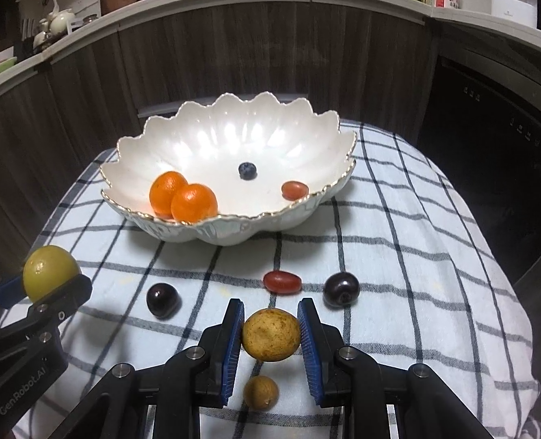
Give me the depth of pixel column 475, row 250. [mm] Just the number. 204
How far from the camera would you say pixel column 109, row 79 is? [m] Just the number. 0.628
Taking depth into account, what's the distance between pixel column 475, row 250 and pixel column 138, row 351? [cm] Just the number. 33.8
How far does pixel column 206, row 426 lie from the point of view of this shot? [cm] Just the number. 11.8
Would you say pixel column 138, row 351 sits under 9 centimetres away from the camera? No
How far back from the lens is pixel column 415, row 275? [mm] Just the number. 194
